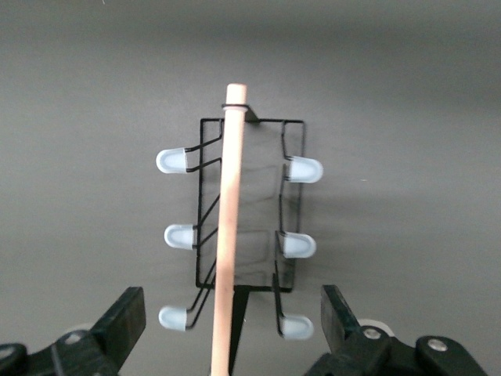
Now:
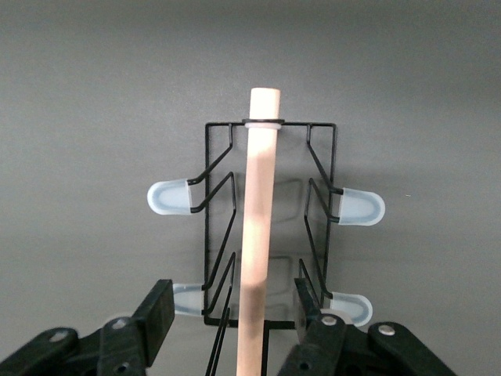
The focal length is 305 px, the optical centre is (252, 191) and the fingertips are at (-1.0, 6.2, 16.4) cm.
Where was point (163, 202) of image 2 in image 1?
[167, 164]
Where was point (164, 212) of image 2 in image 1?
[167, 171]
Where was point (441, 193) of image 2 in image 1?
[389, 178]
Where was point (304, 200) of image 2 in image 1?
[279, 182]
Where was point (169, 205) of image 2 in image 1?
[171, 166]
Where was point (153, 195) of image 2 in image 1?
[160, 159]
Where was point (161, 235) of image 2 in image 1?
[162, 211]
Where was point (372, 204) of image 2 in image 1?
[313, 167]
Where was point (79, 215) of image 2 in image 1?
[94, 193]
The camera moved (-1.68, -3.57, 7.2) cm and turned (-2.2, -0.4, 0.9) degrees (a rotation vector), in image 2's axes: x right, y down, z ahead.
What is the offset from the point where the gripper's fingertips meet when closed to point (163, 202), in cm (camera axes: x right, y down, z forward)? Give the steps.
Same point in image 1: (167, 164)
Lens distortion: small
Without the rotation = (167, 164) rotated by (2.2, 0.4, -0.9) degrees = (168, 154)
Shift in y = 154 − 202 = -48 px
Pixels from centre = 154 − 191 = -37 px
Depth = (focal length × move down − pixels from centre × move ahead) ÷ shift = (305 × (-3.57) − (-37) × 7.2) ÷ (-48) = (-1088.85 − (-266.4)) ÷ (-48) = -822.45 ÷ (-48) = 17.1 cm
Right of the camera = (x − centre x) × depth ÷ focal length = (163 − 252) × 17.1 ÷ 305 = -5.0 cm
Down from the camera = (y − centre y) × depth ÷ focal length = (202 − 191) × 17.1 ÷ 305 = 0.6 cm
Offset = (right, down, depth) − fingertips = (-5.0, 0.6, 17.1) − (-1.0, 6.2, 16.4) = (-4.0, -5.6, 0.7) cm
Would closing now pinch that exact spot? no
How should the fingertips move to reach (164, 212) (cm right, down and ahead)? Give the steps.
Same point in image 1: (167, 171)
Lens distortion: small
Without the rotation = (167, 171) rotated by (2.2, 0.4, -0.9) degrees = (169, 161)
Shift in y = 161 − 212 = -51 px
Pixels from centre = 161 − 191 = -30 px
Depth = (focal length × move down − pixels from centre × move ahead) ÷ shift = (305 × (-3.57) − (-30) × 7.2) ÷ (-51) = (-1088.85 − (-216)) ÷ (-51) = -872.85 ÷ (-51) = 17.1 cm
Right of the camera = (x − centre x) × depth ÷ focal length = (164 − 252) × 17.1 ÷ 305 = -4.9 cm
Down from the camera = (y − centre y) × depth ÷ focal length = (212 − 191) × 17.1 ÷ 305 = 1.2 cm
Offset = (right, down, depth) − fingertips = (-4.9, 1.2, 17.1) − (-1.0, 6.2, 16.4) = (-3.9, -5.0, 0.7) cm
Would closing now pinch that exact spot? no
